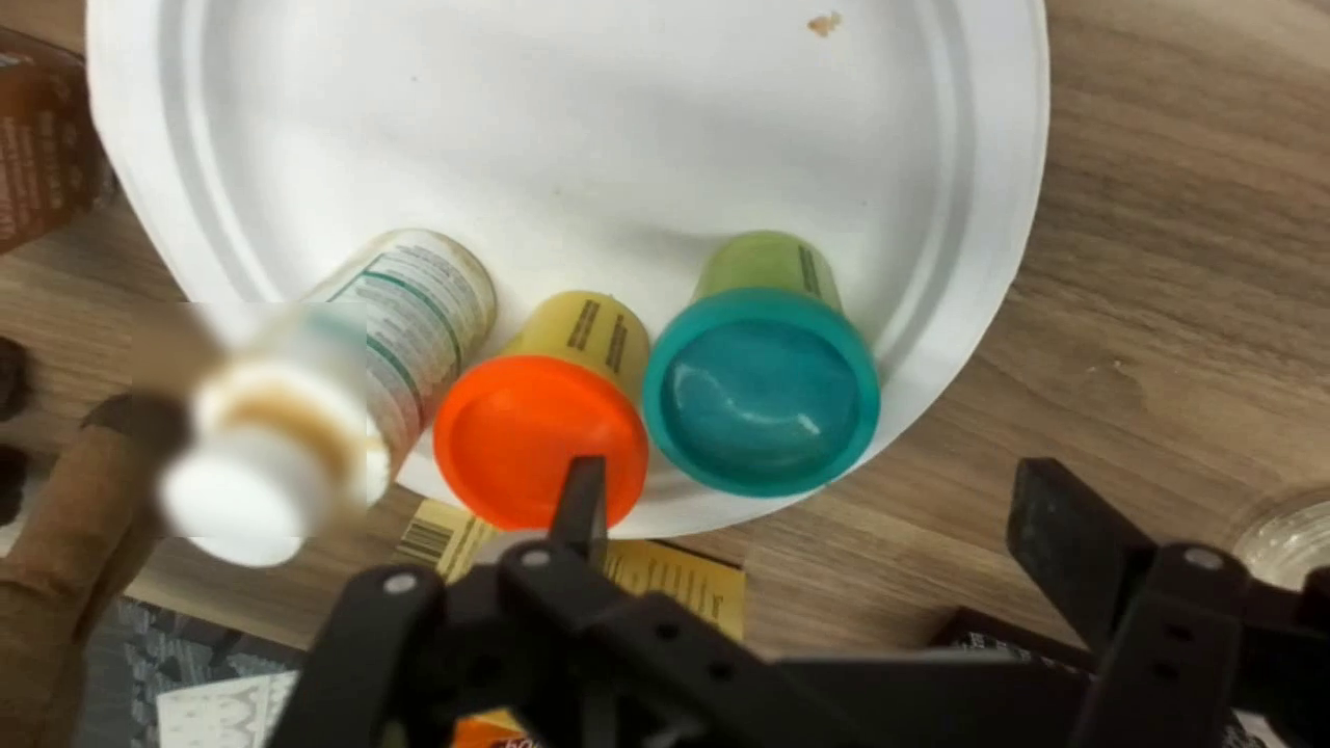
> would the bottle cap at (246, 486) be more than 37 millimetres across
No.
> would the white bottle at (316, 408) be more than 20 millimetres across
Yes.
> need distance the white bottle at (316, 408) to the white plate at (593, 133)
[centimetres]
9.3
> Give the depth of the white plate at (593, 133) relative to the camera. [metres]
0.188
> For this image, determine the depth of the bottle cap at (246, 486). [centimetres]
13.1
